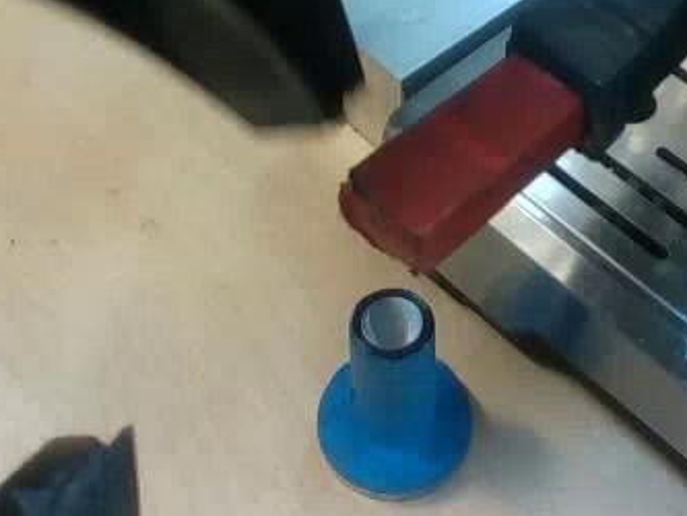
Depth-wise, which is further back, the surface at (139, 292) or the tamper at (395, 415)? The surface at (139, 292)
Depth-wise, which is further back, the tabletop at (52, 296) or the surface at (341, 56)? The tabletop at (52, 296)
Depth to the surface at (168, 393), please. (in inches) 17.0 in
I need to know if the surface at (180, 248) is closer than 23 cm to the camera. No
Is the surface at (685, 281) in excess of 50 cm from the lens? No
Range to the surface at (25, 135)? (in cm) 50.3 cm
